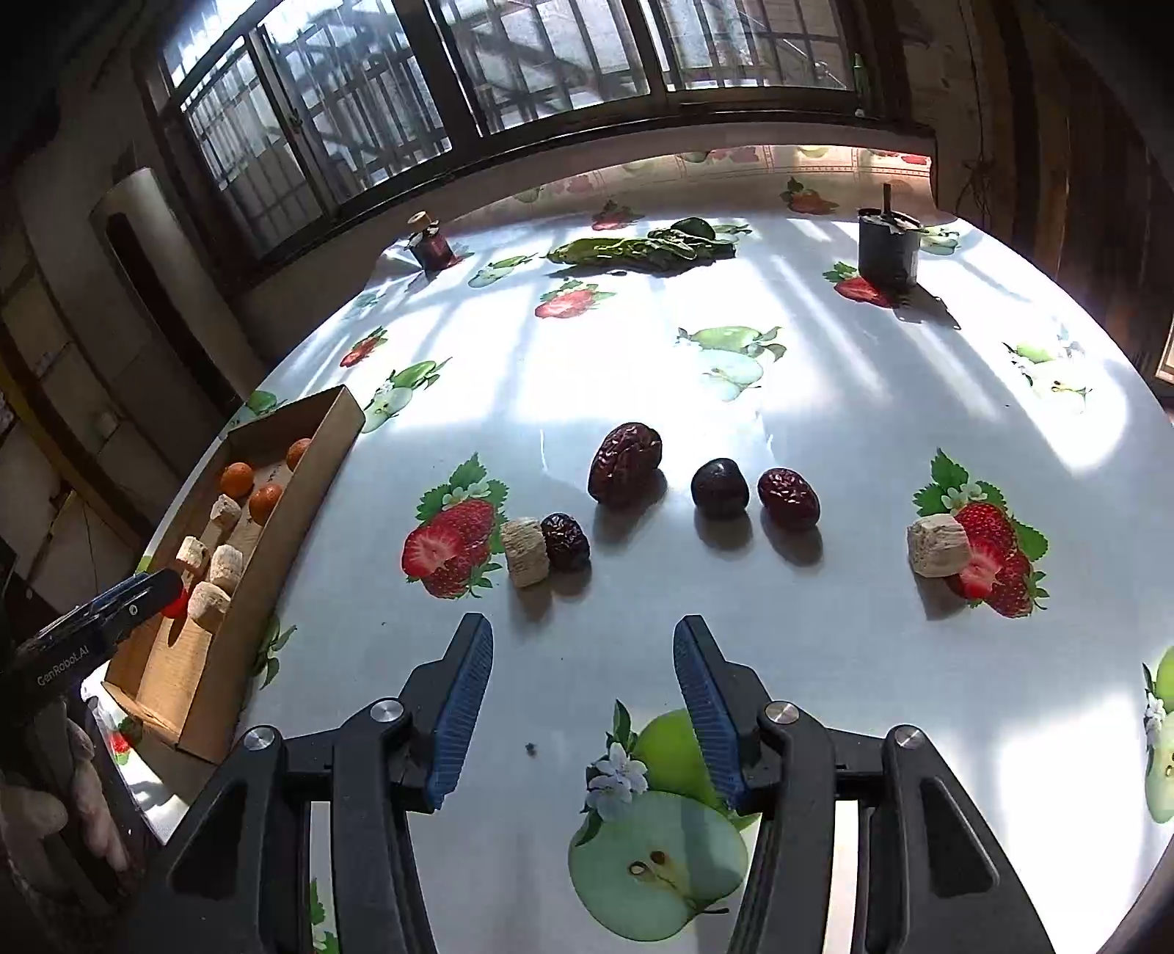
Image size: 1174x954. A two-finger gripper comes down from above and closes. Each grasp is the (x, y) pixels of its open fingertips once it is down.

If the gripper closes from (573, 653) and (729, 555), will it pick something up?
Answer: No

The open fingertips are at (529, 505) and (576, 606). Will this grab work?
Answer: Yes

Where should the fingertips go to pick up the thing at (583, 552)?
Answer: [[487, 592], [603, 516]]

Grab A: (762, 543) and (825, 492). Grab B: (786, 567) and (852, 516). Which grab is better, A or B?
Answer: A

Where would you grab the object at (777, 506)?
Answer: [[734, 555], [839, 476]]

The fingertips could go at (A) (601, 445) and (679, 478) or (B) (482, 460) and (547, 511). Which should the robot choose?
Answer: A

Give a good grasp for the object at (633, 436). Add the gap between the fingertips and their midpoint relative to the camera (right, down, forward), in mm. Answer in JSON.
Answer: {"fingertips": [[586, 467], [676, 487]], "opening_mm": 48, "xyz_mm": [24, -14, 215]}

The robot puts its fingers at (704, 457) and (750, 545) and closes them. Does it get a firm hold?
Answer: Yes

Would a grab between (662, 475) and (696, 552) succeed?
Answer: No

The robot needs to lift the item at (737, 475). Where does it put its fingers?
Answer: [[693, 543], [744, 456]]

